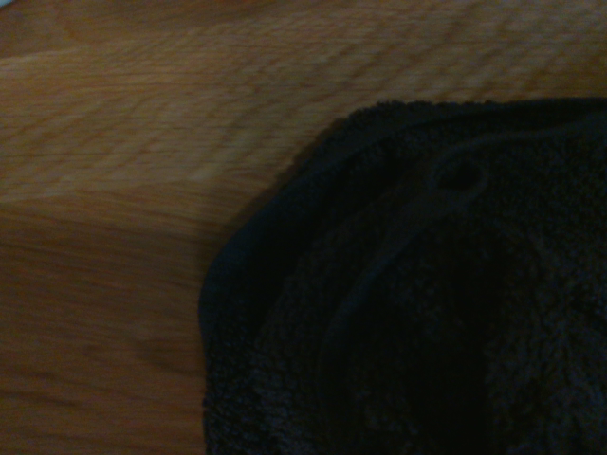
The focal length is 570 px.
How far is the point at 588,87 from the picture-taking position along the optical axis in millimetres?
163

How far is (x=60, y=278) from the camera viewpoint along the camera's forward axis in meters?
0.179

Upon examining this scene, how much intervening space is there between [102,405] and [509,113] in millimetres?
146

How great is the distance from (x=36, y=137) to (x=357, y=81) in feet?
0.335

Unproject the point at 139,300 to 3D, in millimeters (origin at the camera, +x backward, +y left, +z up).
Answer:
(-175, 50, -24)

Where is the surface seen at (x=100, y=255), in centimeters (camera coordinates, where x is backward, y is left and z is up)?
(-17.7, 6.3, -1.0)

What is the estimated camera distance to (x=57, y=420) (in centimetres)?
17.5

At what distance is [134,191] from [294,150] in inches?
2.02

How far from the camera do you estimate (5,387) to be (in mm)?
179

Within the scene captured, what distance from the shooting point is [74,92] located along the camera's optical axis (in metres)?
0.183

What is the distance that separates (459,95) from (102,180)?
11.1 cm

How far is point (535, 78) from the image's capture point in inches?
6.51

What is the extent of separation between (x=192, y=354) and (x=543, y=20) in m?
0.141

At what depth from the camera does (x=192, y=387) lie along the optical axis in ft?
0.559

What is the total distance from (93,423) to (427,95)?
0.139 meters

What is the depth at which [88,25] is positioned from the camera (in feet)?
0.602

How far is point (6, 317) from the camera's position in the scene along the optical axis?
18.0cm

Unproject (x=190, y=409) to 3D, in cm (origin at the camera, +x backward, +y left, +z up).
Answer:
(-17.0, 3.4, -5.5)
